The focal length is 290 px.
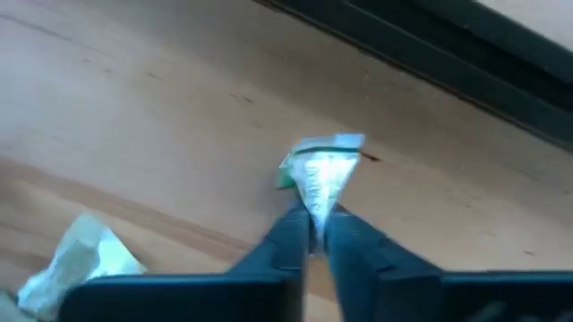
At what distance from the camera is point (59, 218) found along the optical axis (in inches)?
4.49

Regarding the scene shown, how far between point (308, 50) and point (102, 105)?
7.2 cm

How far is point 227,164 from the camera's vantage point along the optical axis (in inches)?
4.12

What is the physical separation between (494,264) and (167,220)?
131 mm

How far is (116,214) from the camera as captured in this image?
0.113m

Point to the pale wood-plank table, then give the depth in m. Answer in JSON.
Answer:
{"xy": [135, 107], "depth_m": 0.099}

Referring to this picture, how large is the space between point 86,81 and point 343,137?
0.289 feet

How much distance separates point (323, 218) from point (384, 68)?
0.052 m

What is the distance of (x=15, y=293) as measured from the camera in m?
0.125

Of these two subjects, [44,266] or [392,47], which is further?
[44,266]

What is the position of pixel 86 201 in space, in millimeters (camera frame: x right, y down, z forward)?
(-79, 15, 112)

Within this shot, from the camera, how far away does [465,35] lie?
0.267 ft

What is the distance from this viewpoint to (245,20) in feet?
0.291

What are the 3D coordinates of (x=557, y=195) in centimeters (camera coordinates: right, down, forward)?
(9.8, 1.2, 10.6)

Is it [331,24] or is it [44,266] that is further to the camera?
[44,266]

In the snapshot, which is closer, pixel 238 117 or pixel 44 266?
pixel 238 117

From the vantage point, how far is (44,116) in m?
0.101

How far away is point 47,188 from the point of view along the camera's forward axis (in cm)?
11.0
